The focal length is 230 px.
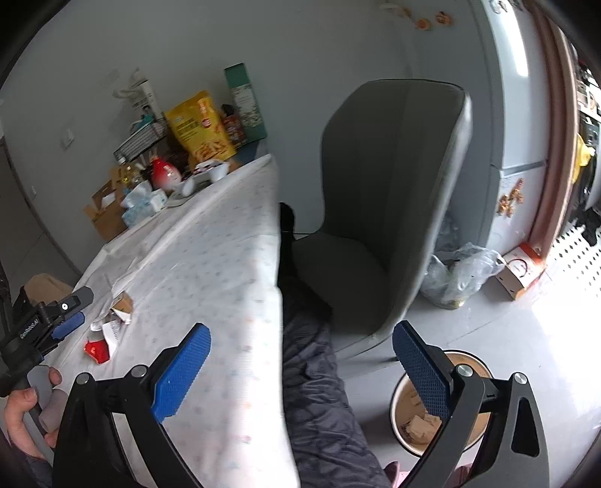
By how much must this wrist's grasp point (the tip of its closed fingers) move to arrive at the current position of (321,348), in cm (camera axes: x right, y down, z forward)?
(3.5, 12.3, 25.4)

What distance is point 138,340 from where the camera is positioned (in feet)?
0.786

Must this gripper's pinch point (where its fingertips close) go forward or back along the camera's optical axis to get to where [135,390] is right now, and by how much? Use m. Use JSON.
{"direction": "back", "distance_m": 0.077}

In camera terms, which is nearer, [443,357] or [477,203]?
[443,357]

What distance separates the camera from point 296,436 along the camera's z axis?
0.220 m

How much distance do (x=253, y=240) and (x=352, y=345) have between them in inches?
12.21

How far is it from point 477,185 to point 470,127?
624mm

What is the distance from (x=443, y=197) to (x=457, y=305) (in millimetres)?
798

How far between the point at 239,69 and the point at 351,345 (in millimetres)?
985

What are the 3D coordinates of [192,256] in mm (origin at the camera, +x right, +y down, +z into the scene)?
(-171, -1, 338)

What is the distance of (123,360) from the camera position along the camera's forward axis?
8.63 inches

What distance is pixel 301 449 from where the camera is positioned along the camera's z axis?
0.203 m

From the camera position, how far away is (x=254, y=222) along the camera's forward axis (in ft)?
1.166

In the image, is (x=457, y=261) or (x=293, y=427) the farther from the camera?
(x=457, y=261)

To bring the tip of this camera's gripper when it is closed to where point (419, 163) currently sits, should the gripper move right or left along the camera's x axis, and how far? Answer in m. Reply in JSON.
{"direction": "right", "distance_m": 0.177}

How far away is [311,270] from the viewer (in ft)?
2.091

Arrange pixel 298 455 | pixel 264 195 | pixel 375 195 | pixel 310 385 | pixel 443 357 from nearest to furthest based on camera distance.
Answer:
pixel 443 357 → pixel 298 455 → pixel 310 385 → pixel 264 195 → pixel 375 195

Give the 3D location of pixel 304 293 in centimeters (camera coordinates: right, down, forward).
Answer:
(0.8, 8.2, 52.3)

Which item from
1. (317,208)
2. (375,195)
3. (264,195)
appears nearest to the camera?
(264,195)

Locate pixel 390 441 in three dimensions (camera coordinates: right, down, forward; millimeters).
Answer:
(305, 626, 552)

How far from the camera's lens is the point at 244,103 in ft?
2.443

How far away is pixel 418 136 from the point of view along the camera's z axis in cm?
30.4

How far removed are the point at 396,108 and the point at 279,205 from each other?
1.064 feet

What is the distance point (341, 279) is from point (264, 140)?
0.635 m

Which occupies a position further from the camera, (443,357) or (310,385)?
(310,385)

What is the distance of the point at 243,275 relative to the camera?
271 mm

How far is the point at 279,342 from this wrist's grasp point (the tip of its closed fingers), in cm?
11.3
